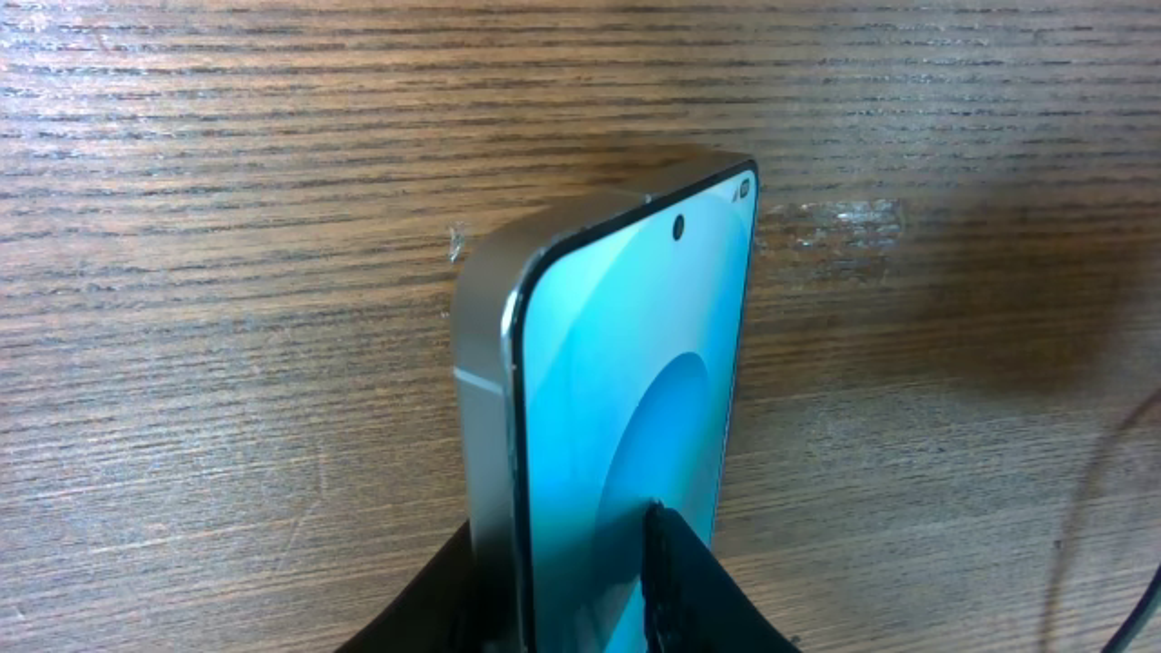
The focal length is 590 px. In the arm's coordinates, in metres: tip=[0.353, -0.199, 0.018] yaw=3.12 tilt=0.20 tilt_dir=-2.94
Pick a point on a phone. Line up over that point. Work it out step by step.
Phone: at (599, 302)
Spot straight below the gripper: (575, 536)
Error right in the image ≈ 0.000 m
Error up in the image ≈ 0.046 m
Image right, in the arm's axes = (cos(yaw), sin(yaw)) = (cos(3.12), sin(3.12)) = (-1.000, 0.022)
Image up, in the arm's axes = (-sin(yaw), cos(yaw)) = (-0.022, -1.000)
Move = error right × image right + error up × image up = 0.000 × (-1.000, 0.022) + 0.046 × (-0.022, -1.000) = (-0.001, -0.046) m
New position = tip + move = (0.353, -0.199) + (-0.001, -0.046) = (0.352, -0.245) m
Length of the move = √((-0.001)² + (-0.046)²) = 0.046 m
Lined up to begin with (within 0.02 m)? 0.046 ≥ 0.02, so no
